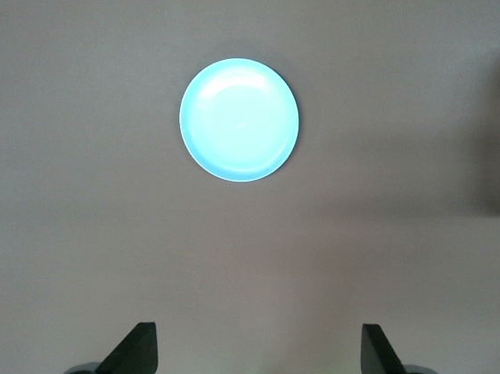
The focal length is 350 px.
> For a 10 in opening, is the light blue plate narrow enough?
yep
